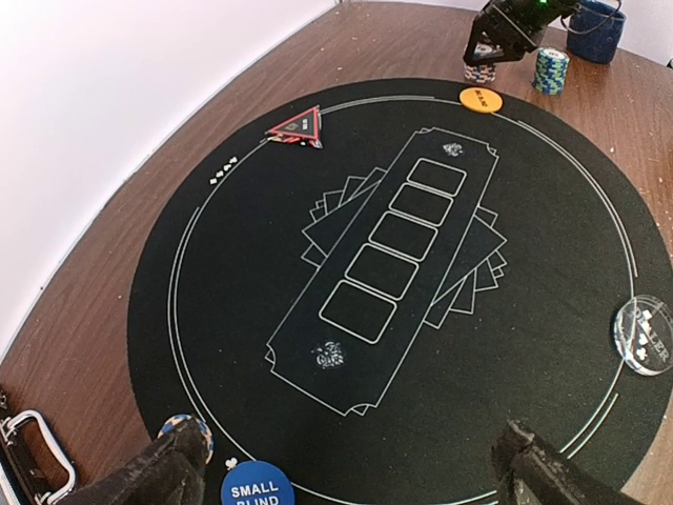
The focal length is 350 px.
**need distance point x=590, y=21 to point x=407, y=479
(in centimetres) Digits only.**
60.6

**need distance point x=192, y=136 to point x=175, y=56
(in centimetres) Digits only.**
12.7

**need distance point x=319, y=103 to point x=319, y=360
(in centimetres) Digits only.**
29.9

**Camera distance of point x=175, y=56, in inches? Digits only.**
15.3

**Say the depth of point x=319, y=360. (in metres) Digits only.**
0.227

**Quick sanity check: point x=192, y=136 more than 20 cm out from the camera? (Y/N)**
Y.

